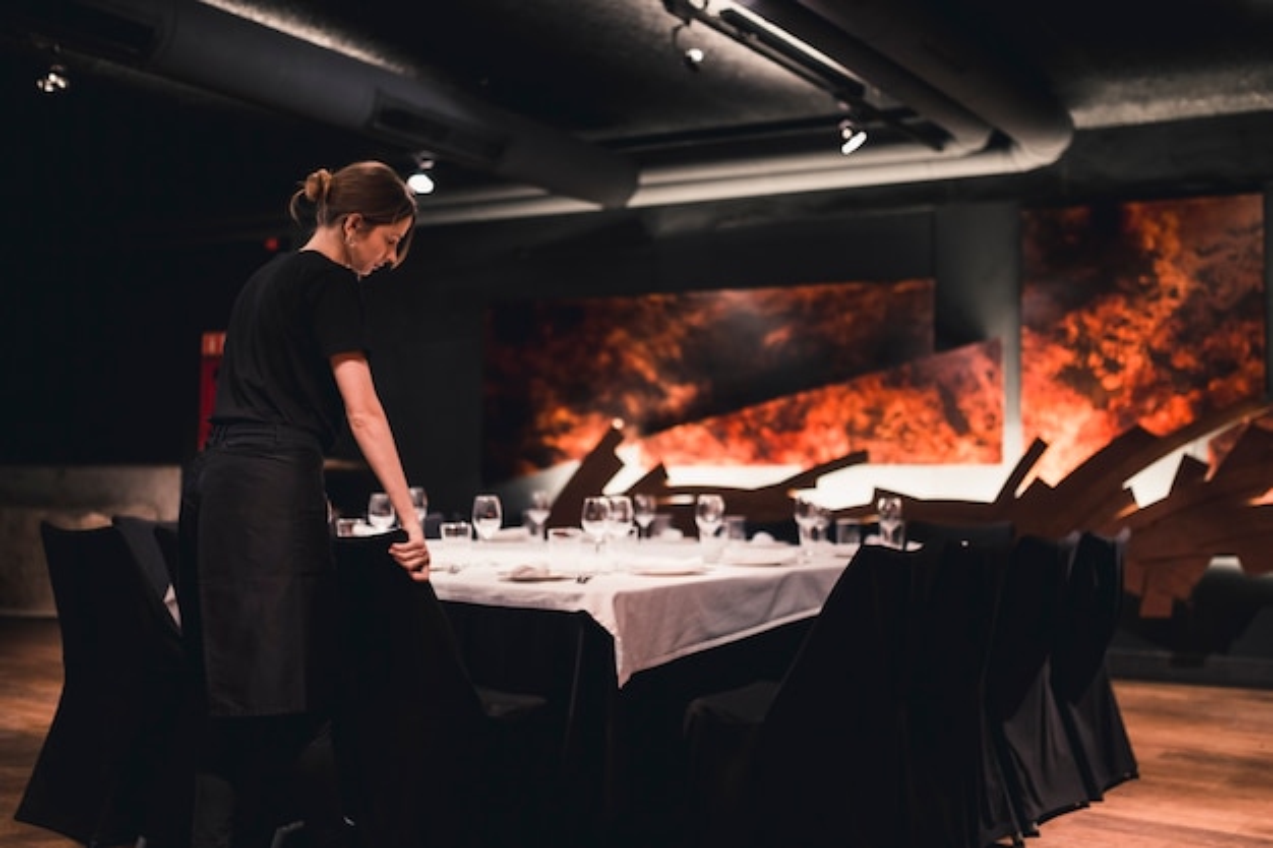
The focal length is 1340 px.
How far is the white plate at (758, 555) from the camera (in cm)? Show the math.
Opposite edges: (722, 556), (797, 556)
True size ≈ 21.5 cm
Apparent size = 797 − 722 = 75 px
Depth = focal length × true size / apparent size = 1340 × 21.5 / 75 = 384.1 cm
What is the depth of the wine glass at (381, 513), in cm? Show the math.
Opposite edges: (381, 492), (381, 533)
True size ≈ 12.5 cm
Apparent size = 533 − 492 = 41 px
Depth = focal length × true size / apparent size = 1340 × 12.5 / 41 = 408.5 cm
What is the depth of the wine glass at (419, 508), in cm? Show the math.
Opposite edges: (415, 486), (425, 526)
True size ≈ 13.3 cm
Apparent size = √((425 − 415)² + (526 − 486)²) = 41 px
Depth = focal length × true size / apparent size = 1340 × 13.3 / 41 = 434.7 cm
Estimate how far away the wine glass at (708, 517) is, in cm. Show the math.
Opposite edges: (706, 494), (703, 541)
True size ≈ 14.5 cm
Apparent size = √((706 − 703)² + (541 − 494)²) = 47 px
Depth = focal length × true size / apparent size = 1340 × 14.5 / 47 = 413.4 cm
